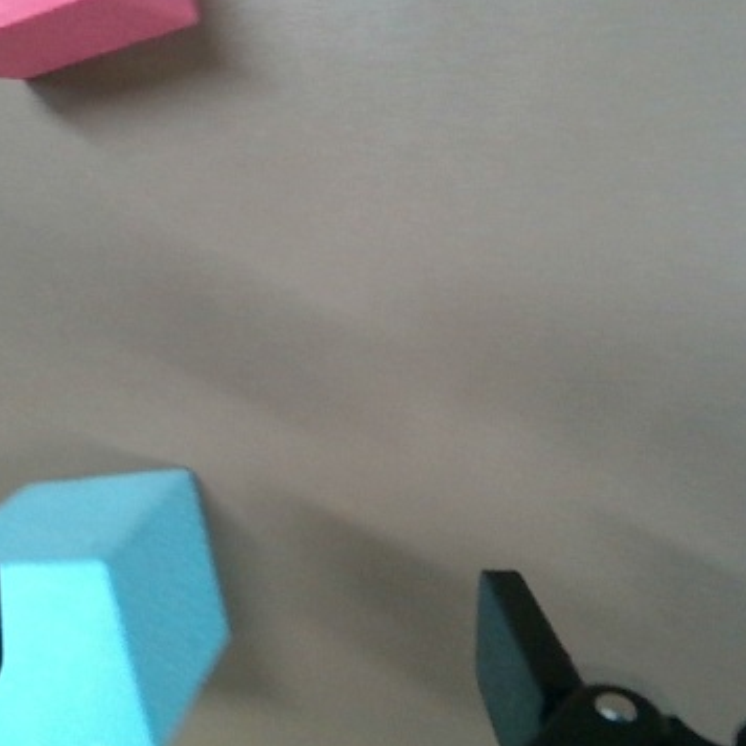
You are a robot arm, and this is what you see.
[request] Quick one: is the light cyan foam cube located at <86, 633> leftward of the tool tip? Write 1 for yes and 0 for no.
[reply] 1
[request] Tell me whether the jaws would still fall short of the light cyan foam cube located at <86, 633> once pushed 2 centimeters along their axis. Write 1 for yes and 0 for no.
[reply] 1
